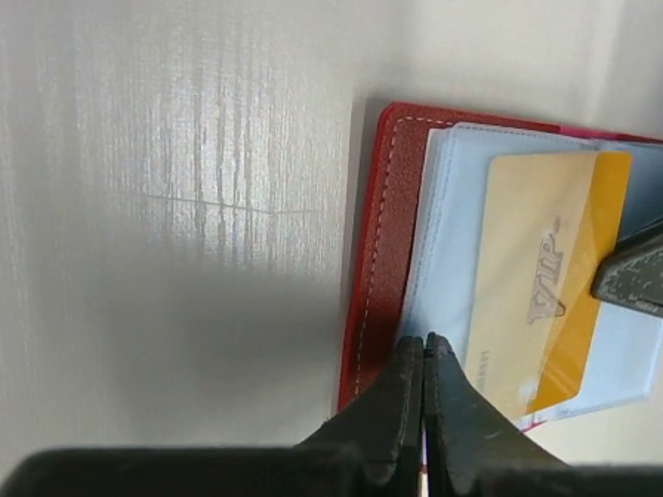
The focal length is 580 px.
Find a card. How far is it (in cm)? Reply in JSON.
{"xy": [552, 204], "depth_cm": 16.1}
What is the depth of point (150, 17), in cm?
9.4
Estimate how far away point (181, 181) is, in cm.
10.4
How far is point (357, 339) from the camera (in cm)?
13.9
